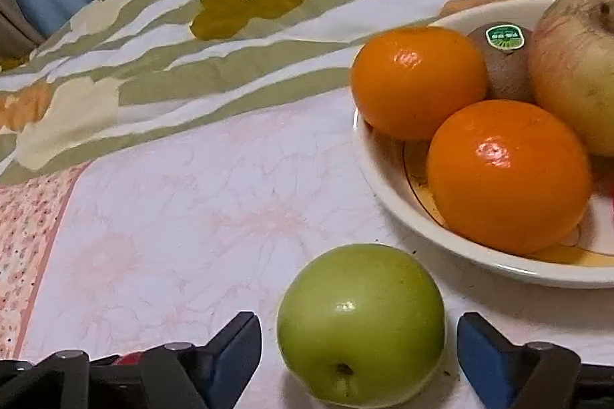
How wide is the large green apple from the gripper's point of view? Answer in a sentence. The real width of the large green apple is roughly 4.6 cm.
